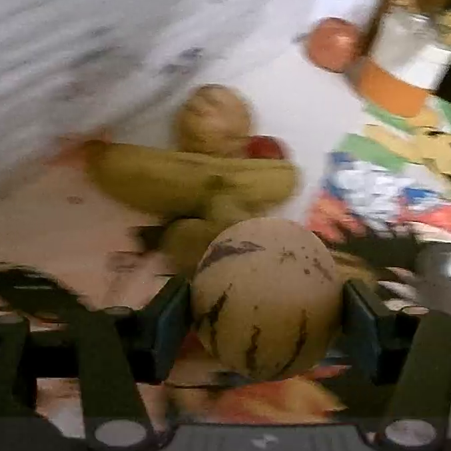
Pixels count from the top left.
Please work out how wide the striped round fruit at pixel (266,286) is. A rough figure will do. Tell me briefly.
Answer:
5 centimeters or so.
Range to the striped round fruit at pixel (266,286)? A rough figure will do. Answer in a sentence.
Answer:
The camera is 13 centimeters from the striped round fruit at pixel (266,286).
